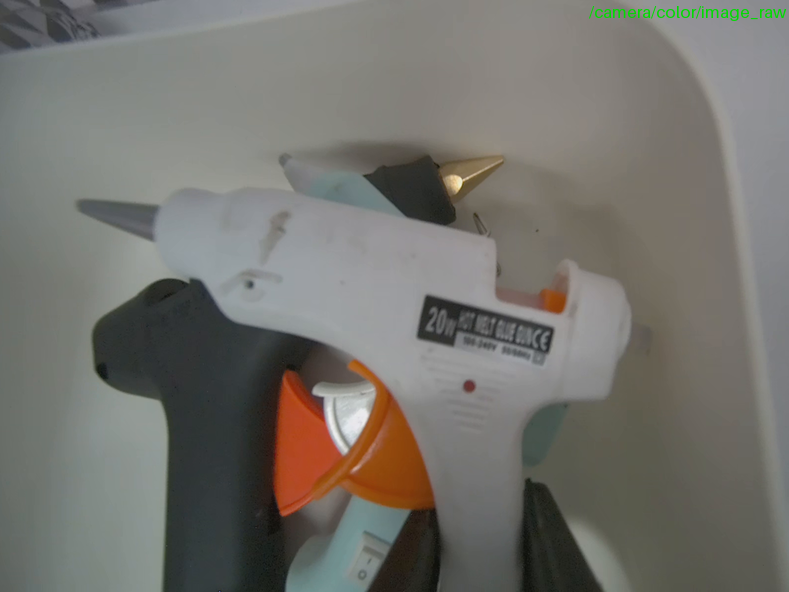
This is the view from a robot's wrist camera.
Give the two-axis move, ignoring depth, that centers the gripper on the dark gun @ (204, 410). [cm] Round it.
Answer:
left 8, up 1
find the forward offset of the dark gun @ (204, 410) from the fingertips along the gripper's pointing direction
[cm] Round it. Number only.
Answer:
2
